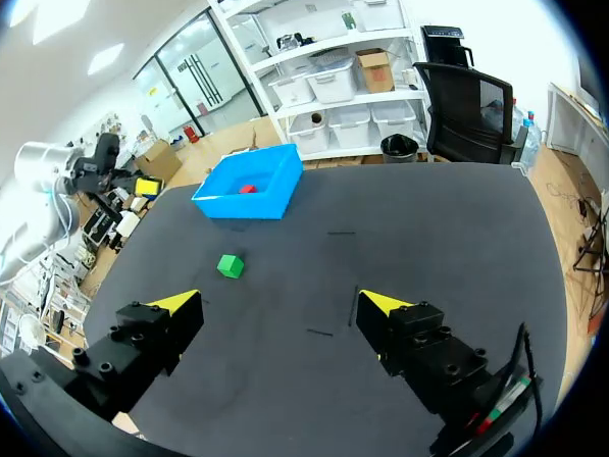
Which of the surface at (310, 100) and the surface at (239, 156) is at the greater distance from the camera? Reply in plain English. Looks like the surface at (310, 100).
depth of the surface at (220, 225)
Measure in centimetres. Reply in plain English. About 46.6 centimeters.
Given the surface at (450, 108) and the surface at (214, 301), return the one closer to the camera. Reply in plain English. Going with the surface at (214, 301).
